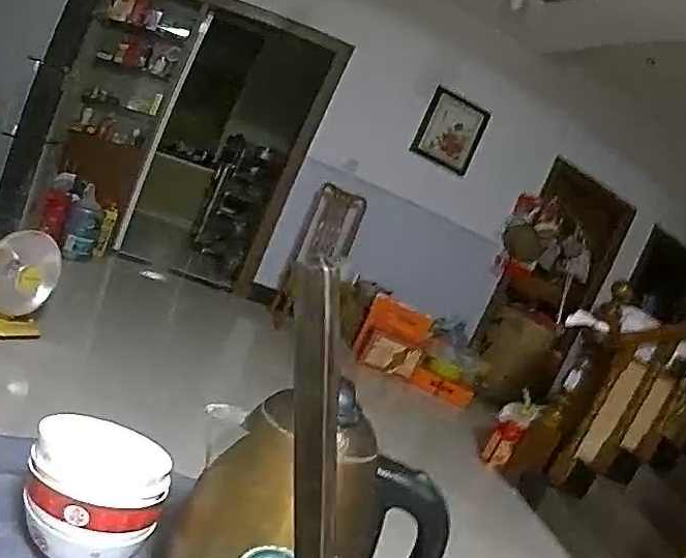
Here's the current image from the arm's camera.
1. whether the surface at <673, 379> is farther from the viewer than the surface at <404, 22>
No.
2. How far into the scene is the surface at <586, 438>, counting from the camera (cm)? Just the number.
305
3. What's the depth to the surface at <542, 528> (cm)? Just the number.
271
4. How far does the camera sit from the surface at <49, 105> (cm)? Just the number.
282
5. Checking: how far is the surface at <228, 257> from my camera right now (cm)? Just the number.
504
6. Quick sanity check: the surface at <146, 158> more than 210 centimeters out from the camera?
Yes.
